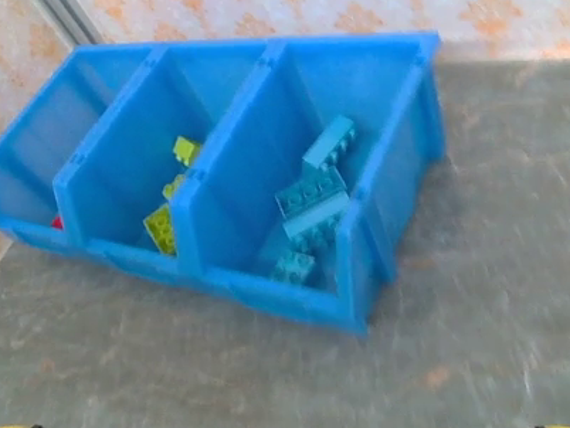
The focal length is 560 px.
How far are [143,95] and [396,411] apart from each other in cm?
40.0

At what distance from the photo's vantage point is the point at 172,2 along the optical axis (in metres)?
0.729

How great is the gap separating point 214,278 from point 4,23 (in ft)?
1.726

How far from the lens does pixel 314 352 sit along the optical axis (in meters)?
0.447

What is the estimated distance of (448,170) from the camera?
20.12 inches

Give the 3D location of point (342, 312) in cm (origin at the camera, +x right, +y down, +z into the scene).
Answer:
(4.1, 7.1, 39.4)

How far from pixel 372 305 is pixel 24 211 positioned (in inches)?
17.14

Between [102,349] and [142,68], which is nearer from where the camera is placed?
[102,349]

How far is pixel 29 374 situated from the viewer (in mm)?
545

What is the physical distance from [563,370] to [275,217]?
28.3 centimetres

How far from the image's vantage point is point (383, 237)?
41.9 centimetres

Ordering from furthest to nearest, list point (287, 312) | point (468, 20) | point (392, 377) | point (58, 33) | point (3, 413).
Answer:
point (58, 33) → point (468, 20) → point (3, 413) → point (287, 312) → point (392, 377)

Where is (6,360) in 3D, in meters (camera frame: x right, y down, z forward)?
(-0.291, 0.154, 0.568)

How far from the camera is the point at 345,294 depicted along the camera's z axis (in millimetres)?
385

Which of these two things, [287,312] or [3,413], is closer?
[287,312]

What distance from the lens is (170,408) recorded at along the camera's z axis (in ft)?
1.516

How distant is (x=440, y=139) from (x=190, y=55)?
278 millimetres

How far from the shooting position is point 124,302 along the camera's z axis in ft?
1.832

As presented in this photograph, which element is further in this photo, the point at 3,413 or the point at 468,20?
the point at 468,20

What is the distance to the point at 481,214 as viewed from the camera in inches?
18.51

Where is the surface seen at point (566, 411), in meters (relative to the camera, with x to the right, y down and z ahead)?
(0.184, 0.130, 0.354)

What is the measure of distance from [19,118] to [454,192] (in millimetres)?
485

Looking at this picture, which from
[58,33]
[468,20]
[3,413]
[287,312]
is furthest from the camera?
[58,33]
